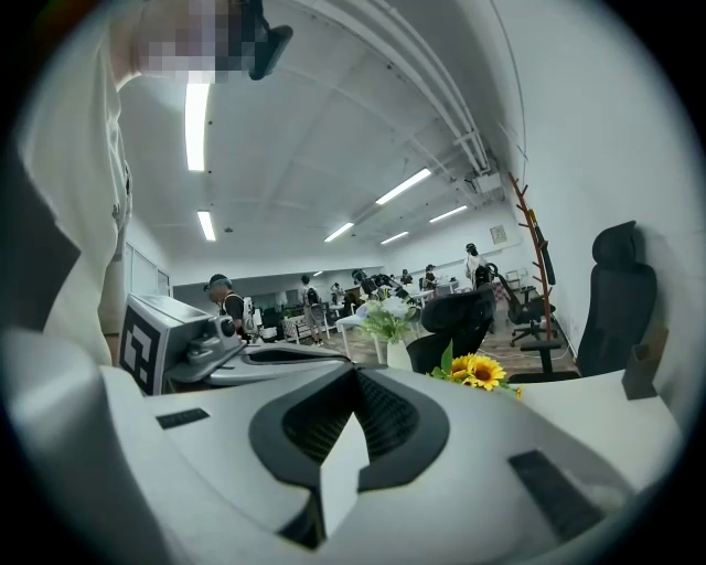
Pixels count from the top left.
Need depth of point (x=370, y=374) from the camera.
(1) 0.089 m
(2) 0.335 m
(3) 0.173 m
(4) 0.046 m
1
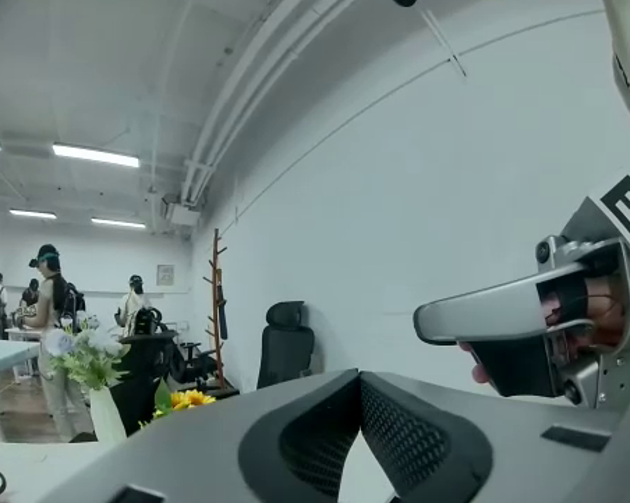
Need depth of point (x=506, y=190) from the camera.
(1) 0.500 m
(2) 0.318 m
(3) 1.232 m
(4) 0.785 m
1
